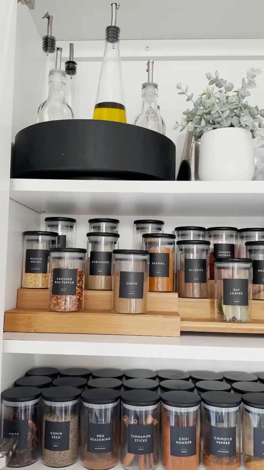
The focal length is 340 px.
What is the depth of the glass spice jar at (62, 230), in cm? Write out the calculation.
Opposite edges: (46, 230), (75, 230)
Actual span ≈ 8.9 cm
Span in the image = 75 − 46 = 29 px
Distance = focal length × actual span ÷ span in the image = 340 × 8.9 ÷ 29 = 104.3 cm
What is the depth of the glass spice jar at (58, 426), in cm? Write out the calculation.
Opposite edges: (61, 386), (60, 467)
Actual span ≈ 19.4 cm
Span in the image = √((61 − 60)² + (467 − 386)²) = 81 px
Distance = focal length × actual span ÷ span in the image = 340 × 19.4 ÷ 81 = 81.4 cm
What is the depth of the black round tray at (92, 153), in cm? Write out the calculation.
Opposite edges: (12, 149), (175, 152)
Actual span ≈ 36.5 cm
Span in the image = √((175 − 12)² + (152 − 149)²) = 163 px
Distance = focal length × actual span ÷ span in the image = 340 × 36.5 ÷ 163 = 76.1 cm
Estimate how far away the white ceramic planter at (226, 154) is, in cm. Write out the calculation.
Opposite edges: (199, 154), (254, 154)
Actual span ≈ 12.9 cm
Span in the image = 254 − 199 = 55 px
Distance = focal length × actual span ÷ span in the image = 340 × 12.9 ÷ 55 = 79.7 cm
